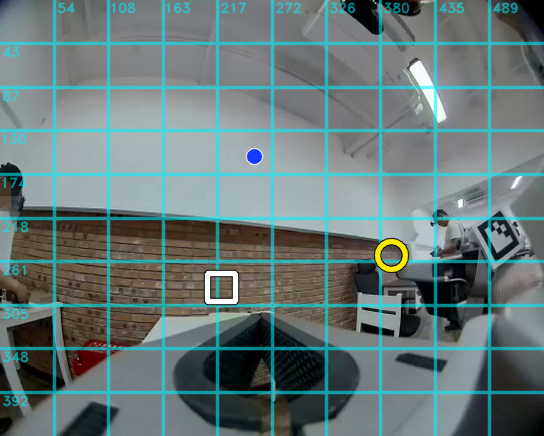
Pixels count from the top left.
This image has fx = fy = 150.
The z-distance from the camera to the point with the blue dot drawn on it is 1.33 metres.
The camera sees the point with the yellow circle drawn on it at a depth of 2.32 metres.
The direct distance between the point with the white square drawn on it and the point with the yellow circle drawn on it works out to 2.82 metres.
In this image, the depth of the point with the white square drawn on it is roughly 0.99 metres.
